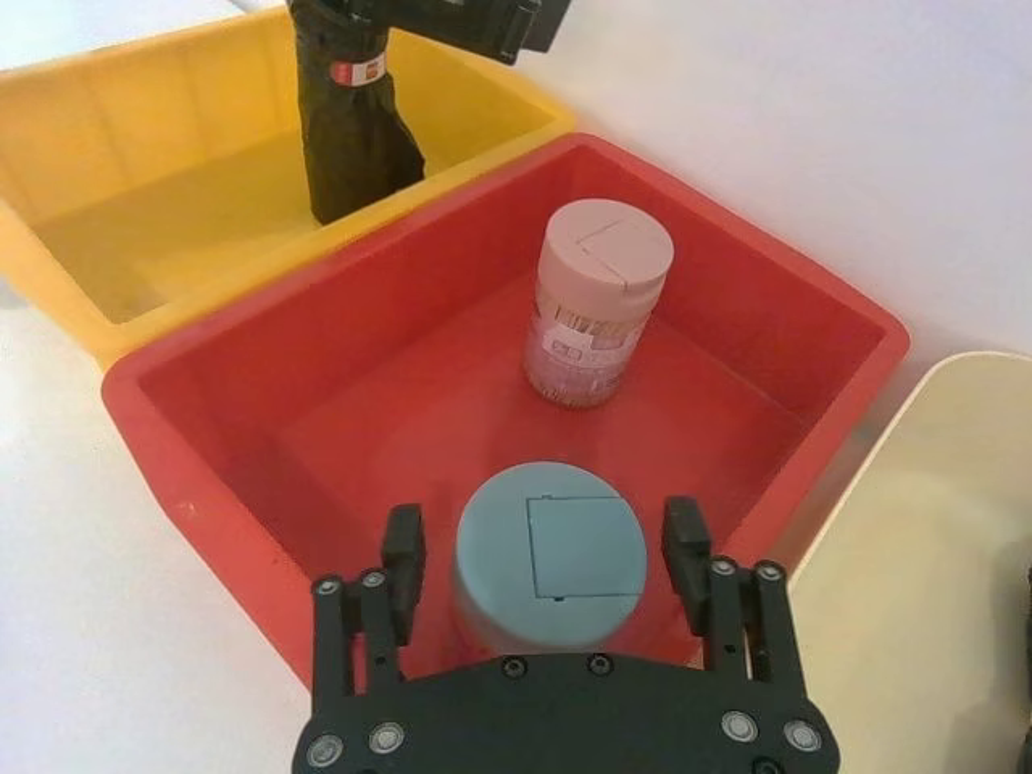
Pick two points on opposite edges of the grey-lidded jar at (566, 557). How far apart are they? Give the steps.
Physical size ≈ 4.9 cm
Edge pixels: (455, 557), (647, 557)
Apparent size = 647 - 455 = 192 px
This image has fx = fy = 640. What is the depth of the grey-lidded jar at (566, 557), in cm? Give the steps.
Depth = focal length × physical size / apparent size = 640 × 4.9 / 192 = 16.3 cm
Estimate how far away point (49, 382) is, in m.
0.26
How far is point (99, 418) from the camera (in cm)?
25.4
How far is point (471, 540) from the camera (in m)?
0.16
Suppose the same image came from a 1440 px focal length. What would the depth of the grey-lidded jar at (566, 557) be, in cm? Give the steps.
Depth = focal length × physical size / apparent size = 1440 × 4.9 / 192 = 36.8 cm
